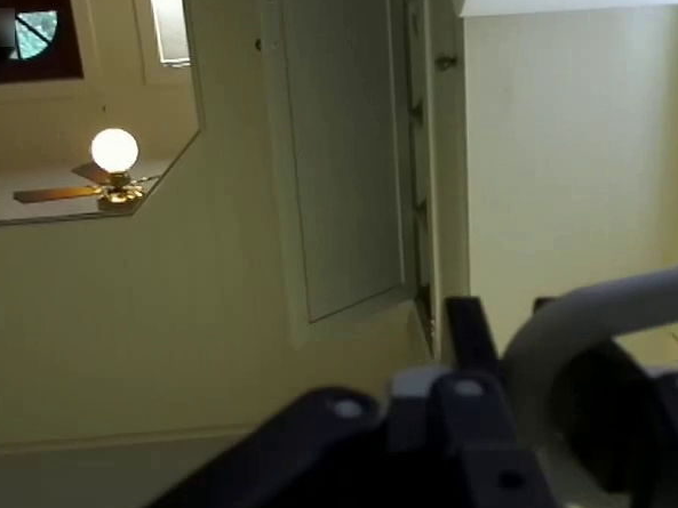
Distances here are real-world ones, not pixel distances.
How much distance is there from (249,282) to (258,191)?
26.1 cm

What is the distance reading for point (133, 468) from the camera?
94.04 inches

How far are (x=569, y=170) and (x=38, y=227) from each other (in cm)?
151.2

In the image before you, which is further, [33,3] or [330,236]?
[33,3]

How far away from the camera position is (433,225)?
167.5 centimetres

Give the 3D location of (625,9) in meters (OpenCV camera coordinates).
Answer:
(0.387, -0.330, 1.126)

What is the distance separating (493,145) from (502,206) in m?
0.10

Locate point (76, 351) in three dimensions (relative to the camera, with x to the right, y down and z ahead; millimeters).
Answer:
(-730, 271, 2346)

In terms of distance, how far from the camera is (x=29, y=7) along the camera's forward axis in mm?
4594

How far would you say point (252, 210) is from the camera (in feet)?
7.27

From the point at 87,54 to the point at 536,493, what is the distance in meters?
4.92

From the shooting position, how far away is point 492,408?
0.12 metres

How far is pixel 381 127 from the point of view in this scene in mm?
2102

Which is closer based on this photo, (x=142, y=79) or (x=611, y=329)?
(x=611, y=329)

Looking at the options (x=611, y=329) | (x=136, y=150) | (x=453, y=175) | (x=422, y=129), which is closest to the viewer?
(x=611, y=329)

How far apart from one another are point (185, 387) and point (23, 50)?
3028mm

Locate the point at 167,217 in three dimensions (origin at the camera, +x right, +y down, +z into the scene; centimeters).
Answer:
(-45.1, -9.6, 222.1)

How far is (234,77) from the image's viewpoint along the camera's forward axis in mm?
2095

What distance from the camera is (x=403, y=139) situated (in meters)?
2.15

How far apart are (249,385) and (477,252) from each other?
1257mm

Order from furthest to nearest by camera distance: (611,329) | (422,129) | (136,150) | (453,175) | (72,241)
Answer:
(136,150) → (72,241) → (422,129) → (453,175) → (611,329)

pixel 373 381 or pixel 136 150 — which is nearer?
pixel 373 381

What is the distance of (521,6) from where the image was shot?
1.05 m
